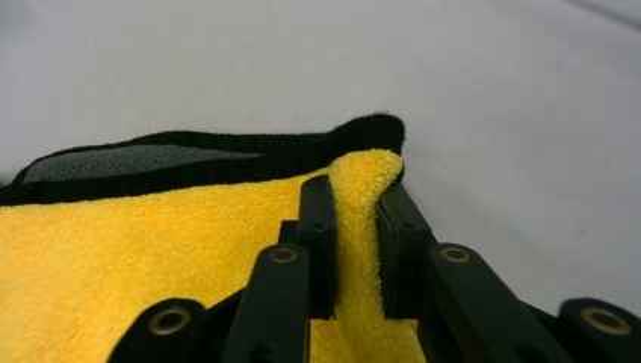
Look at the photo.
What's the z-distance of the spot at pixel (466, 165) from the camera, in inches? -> Roughly 4.6 inches from the viewpoint.
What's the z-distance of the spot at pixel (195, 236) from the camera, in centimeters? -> Looks like 10.0 centimeters.
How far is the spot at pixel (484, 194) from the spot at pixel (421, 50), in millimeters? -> Around 68 millimeters.
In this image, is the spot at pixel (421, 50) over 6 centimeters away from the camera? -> yes
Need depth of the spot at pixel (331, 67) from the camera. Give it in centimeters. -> The spot at pixel (331, 67) sits about 14.8 centimeters away.
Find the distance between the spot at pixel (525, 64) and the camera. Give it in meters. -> Its depth is about 0.126 meters.
